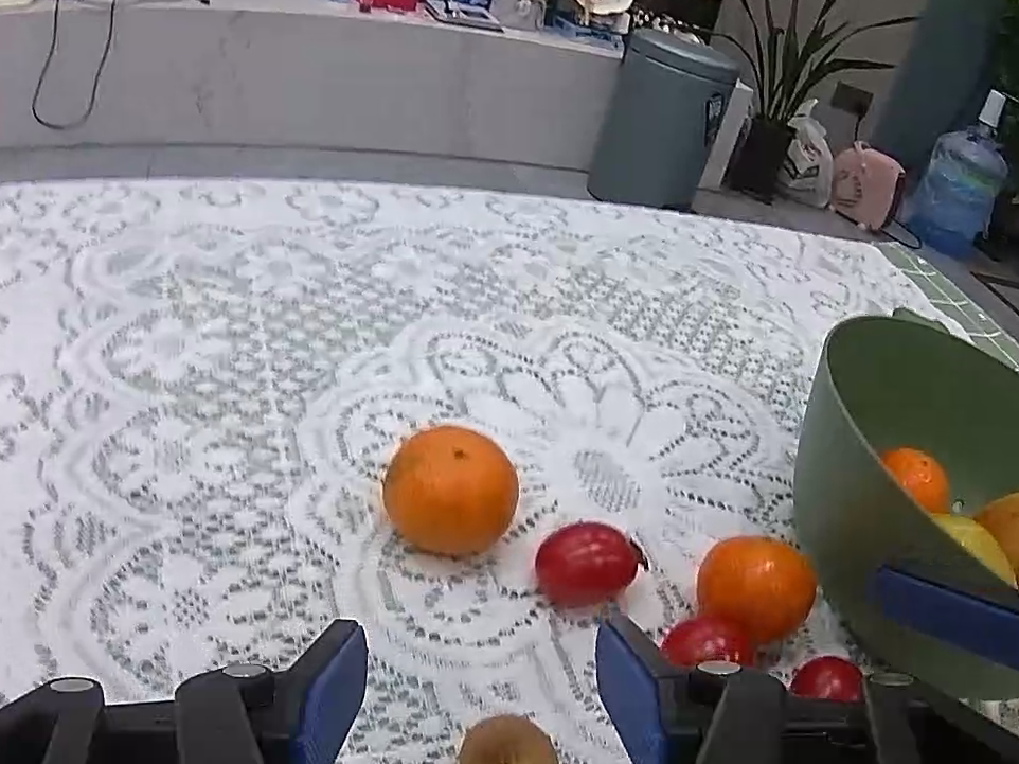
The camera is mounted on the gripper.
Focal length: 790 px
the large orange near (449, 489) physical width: 4.6cm
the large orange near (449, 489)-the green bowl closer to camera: The large orange
